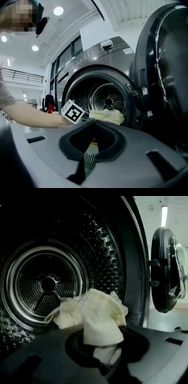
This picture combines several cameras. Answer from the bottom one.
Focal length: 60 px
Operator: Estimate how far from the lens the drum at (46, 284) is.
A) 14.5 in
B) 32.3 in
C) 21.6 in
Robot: A
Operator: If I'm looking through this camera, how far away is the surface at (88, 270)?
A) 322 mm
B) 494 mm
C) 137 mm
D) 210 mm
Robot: B
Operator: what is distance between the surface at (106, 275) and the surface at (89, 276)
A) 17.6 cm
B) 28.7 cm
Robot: A
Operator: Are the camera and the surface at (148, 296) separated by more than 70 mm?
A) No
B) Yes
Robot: B
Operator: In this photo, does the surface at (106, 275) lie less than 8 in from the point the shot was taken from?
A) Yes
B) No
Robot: B
